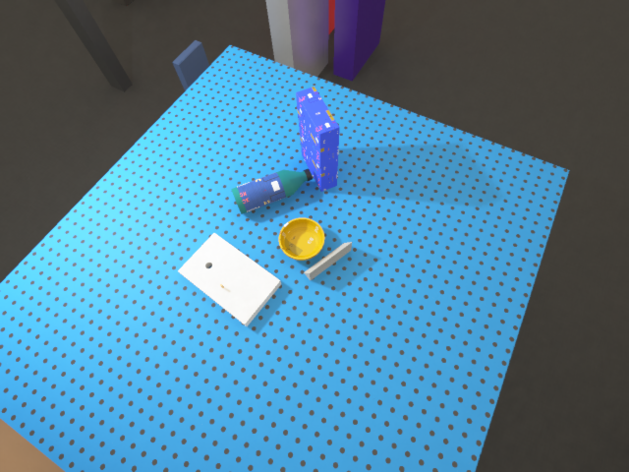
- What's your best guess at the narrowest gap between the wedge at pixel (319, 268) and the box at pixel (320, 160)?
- 15.6 centimeters.
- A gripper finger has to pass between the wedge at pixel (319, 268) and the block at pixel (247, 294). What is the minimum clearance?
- 5.8 centimeters.
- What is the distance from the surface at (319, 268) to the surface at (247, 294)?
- 17.1 centimeters.
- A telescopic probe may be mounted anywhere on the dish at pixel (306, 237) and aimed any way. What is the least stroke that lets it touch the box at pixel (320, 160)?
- 10.1 centimeters.
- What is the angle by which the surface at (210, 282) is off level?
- 0 deg.
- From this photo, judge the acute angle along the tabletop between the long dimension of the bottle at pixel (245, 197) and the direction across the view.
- 23 deg.
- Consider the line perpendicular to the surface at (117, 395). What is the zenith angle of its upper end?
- 0 deg.
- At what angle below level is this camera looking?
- 64 deg.
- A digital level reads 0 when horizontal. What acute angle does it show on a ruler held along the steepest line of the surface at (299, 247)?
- 0 deg.
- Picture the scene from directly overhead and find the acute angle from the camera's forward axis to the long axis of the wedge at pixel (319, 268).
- 56 deg.
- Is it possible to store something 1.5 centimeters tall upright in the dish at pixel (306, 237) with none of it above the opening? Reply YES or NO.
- YES.
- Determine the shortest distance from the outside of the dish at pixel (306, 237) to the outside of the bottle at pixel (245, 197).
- 7.1 centimeters.
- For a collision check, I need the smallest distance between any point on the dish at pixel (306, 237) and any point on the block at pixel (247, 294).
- 5.6 centimeters.
